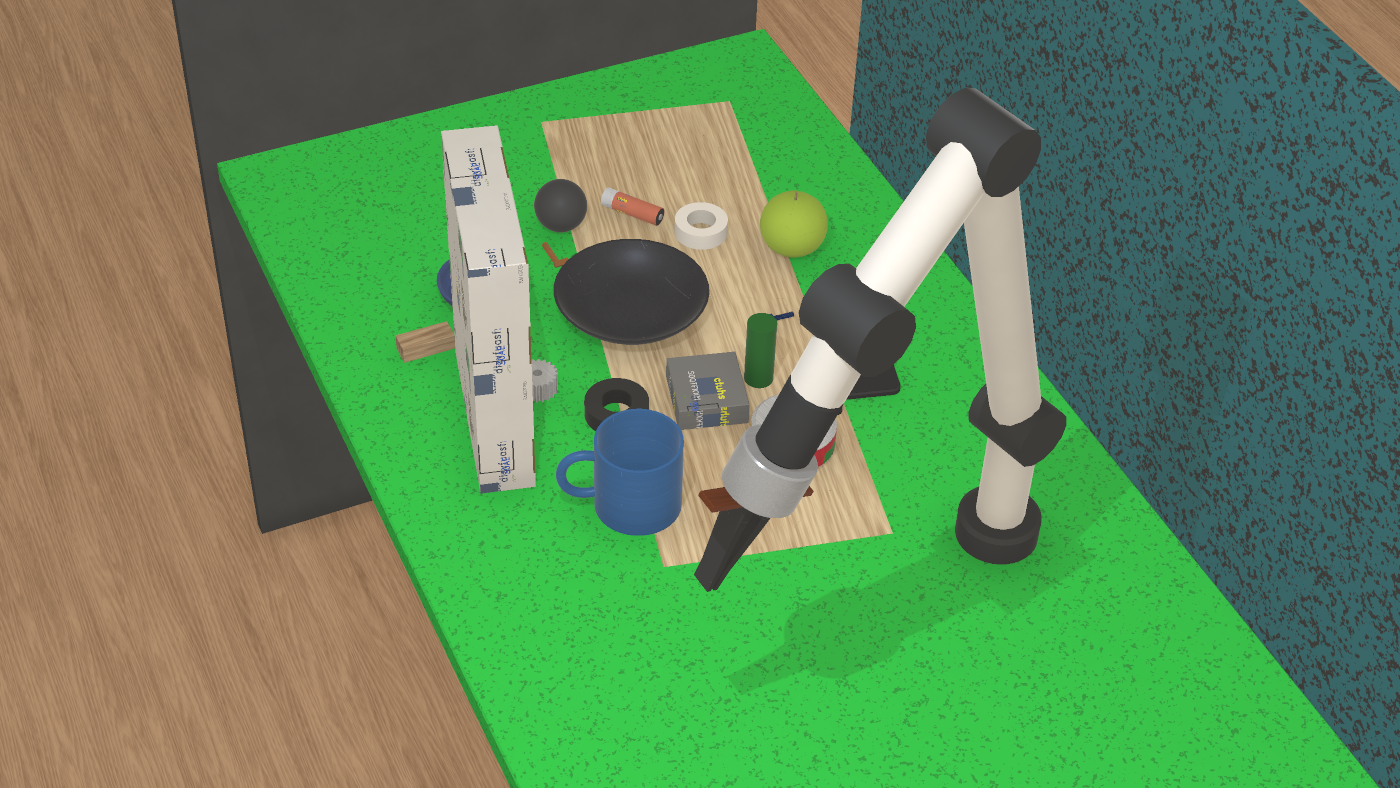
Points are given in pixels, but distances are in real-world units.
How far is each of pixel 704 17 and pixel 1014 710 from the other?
1093 mm

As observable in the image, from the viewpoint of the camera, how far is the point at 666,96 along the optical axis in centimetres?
262.4

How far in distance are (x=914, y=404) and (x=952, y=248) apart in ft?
1.73

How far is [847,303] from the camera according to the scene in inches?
65.12

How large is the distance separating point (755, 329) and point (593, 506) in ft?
0.81

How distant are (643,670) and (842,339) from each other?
0.48 metres

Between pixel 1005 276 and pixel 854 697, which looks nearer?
pixel 1005 276

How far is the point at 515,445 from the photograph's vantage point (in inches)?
83.46

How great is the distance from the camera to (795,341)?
2326mm

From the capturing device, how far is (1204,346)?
7.455 feet

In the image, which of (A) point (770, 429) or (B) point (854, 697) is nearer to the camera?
(A) point (770, 429)

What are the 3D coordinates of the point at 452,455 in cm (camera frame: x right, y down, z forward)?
(-24.5, 6.1, 219.3)

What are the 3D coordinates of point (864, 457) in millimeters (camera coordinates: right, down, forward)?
(164, 63, 2208)

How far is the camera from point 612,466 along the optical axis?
2.07 metres

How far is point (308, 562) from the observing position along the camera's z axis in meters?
2.97

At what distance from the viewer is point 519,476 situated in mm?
2151
